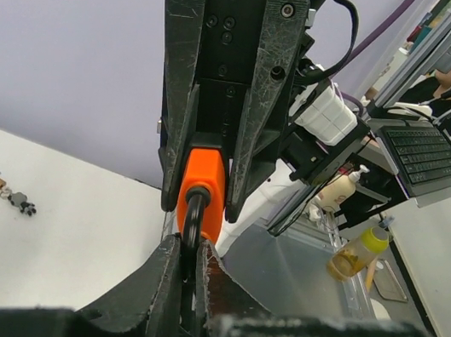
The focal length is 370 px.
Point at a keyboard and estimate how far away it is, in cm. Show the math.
Location: (419, 147)
Edge pixels: (407, 126), (438, 189)
Size in the image = sqrt((438 - 407)^2 + (189 - 126)^2) = 70 px
True size: about 14.2 cm
Depth = focal length * true size / size in the image = 370 * 14.2 / 70 = 75.1 cm
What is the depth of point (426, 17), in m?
0.724
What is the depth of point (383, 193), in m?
1.482
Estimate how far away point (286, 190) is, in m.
0.579
